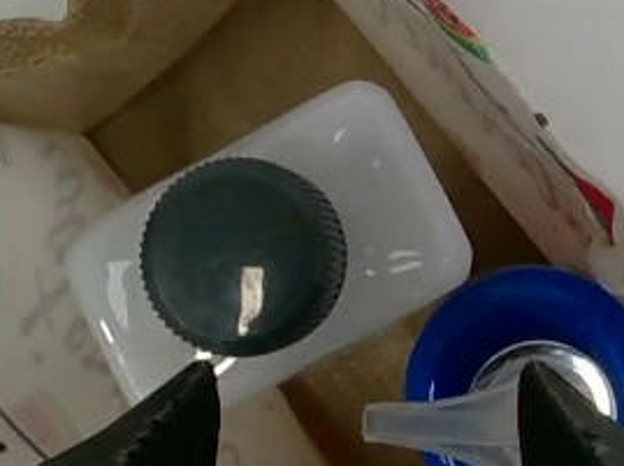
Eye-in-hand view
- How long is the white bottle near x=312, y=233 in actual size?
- From one end to the other, the white bottle near x=312, y=233 is roughly 7.3 centimetres.
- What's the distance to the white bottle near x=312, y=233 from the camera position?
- The range from the camera to the white bottle near x=312, y=233 is 15.8 centimetres.
